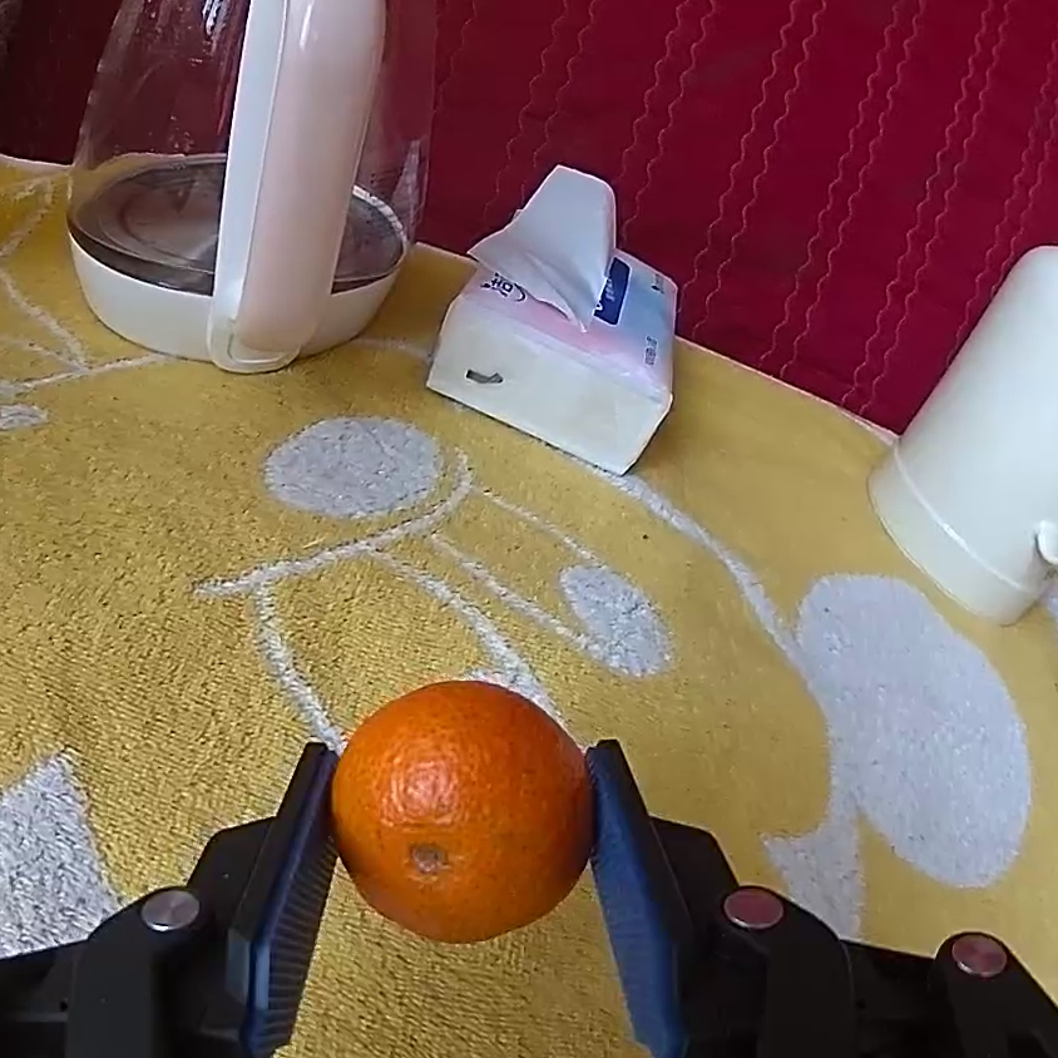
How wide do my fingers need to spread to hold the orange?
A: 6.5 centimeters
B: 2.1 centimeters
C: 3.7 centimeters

C

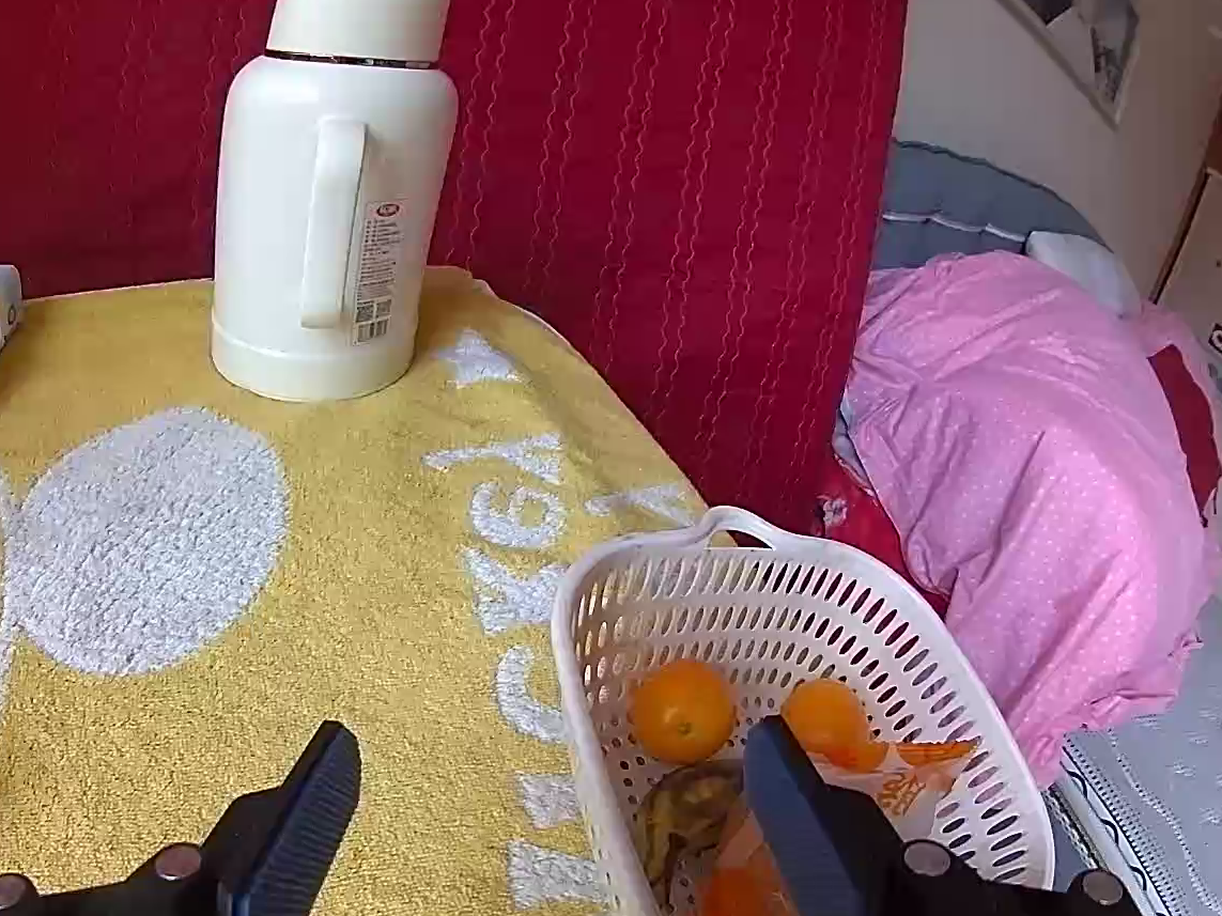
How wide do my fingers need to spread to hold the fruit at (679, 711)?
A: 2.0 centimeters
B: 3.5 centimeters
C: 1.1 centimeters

B

